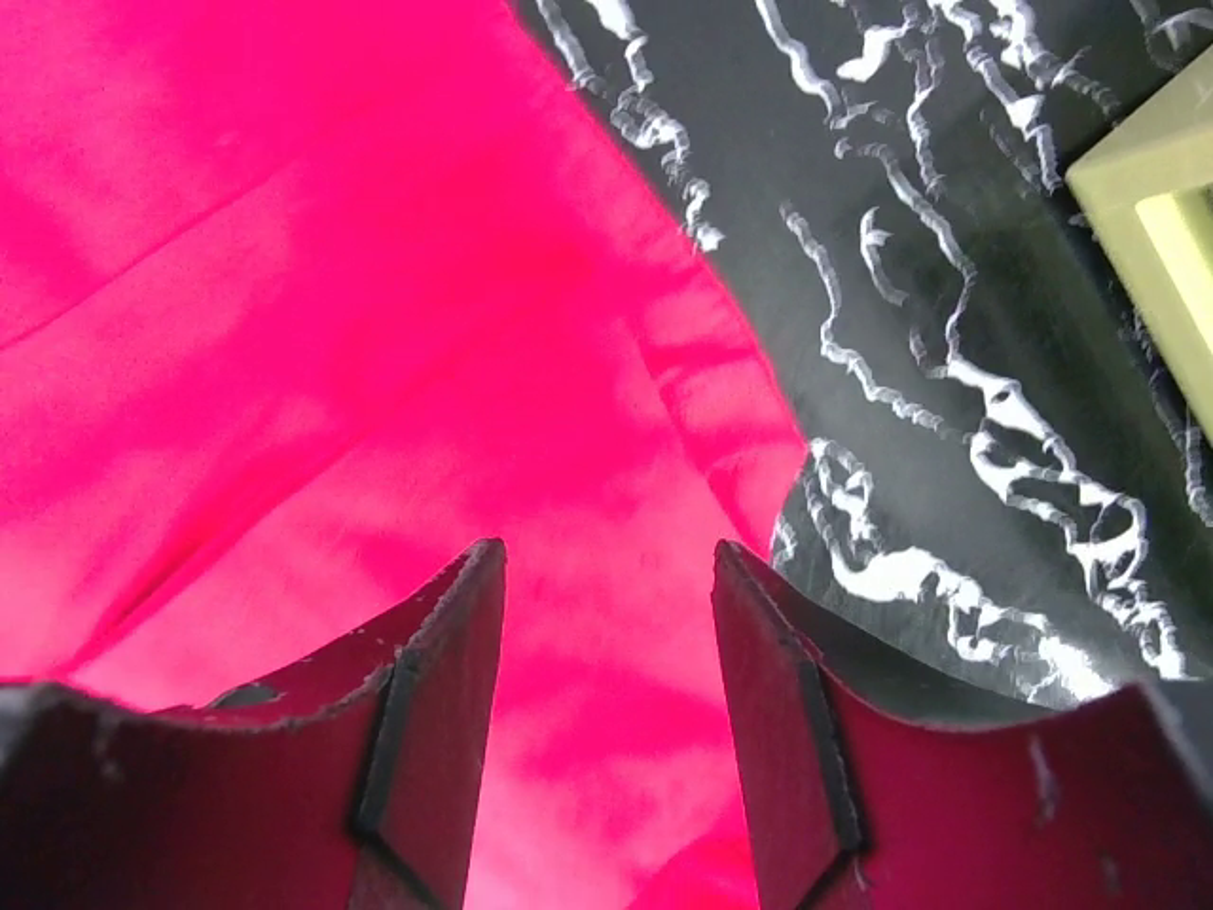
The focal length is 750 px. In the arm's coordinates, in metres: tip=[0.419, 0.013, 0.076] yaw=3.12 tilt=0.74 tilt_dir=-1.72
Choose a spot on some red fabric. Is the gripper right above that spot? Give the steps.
Red fabric: at (351, 311)
Spot straight below the gripper: (583, 501)
Offset right in the picture ≈ -0.059 m
Offset up in the picture ≈ 0.053 m
Picture right, in the arm's axes = (cos(yaw), sin(yaw)) = (cos(3.12), sin(3.12)) = (-1.000, 0.022)
Picture up, in the arm's axes = (-sin(yaw), cos(yaw)) = (-0.022, -1.000)
Move = offset right · picture right + offset up · picture up = -0.059 · (-1.000, 0.022) + 0.053 · (-0.022, -1.000) = (0.058, -0.054) m
Goal = tip + move = (0.419, 0.013) + (0.058, -0.054) = (0.477, -0.041) m
Distance to move = √(0.058² + (-0.054)²) = 0.079 m
Lined up (within 0.02 m)? 0.079 ≥ 0.02, so no
